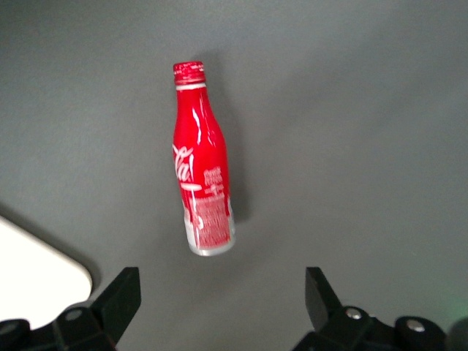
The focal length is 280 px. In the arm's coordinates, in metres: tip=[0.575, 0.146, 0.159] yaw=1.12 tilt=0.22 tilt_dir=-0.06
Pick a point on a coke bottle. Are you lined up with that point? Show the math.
Coke bottle: at (202, 186)
Going straight down, the gripper lands at: (216, 195)
Gap right in the picture ~ -0.012 m
Gap up in the picture ~ 0.011 m
Picture right, in the arm's axes = (cos(yaw), sin(yaw)) = (cos(1.12), sin(1.12)) = (0.436, 0.900)
Picture up, in the arm's axes = (-sin(yaw), cos(yaw)) = (-0.900, 0.436)
Move = gap right * picture right + gap up * picture up = -0.012 * (0.436, 0.900) + 0.011 * (-0.900, 0.436) = (-0.015, -0.006) m
Goal = tip + move = (0.575, 0.146) + (-0.015, -0.006) = (0.560, 0.140) m
Length of the move = sqrt((-0.015)**2 + (-0.006)**2) = 0.016 m
Lined up (within 0.02 m)? 0.016 < 0.02, so yes
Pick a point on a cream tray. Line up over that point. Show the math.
Cream tray: at (36, 262)
Going straight down, the gripper lands at: (216, 195)
Gap right in the picture ~ -0.211 m
Gap up in the picture ~ -0.094 m
Picture right, in the arm's axes = (cos(yaw), sin(yaw)) = (cos(1.12), sin(1.12)) = (0.436, 0.900)
Picture up, in the arm's axes = (-sin(yaw), cos(yaw)) = (-0.900, 0.436)
Move = gap right * picture right + gap up * picture up = -0.211 * (0.436, 0.900) + (-0.094) * (-0.900, 0.436) = (-0.007, -0.231) m
Goal = tip + move = (0.575, 0.146) + (-0.007, -0.231) = (0.568, -0.085) m
Length of the move = sqrt((-0.007)**2 + (-0.231)**2) = 0.231 m
Lined up already (within 0.02 m)? 0.231 >= 0.02, so no
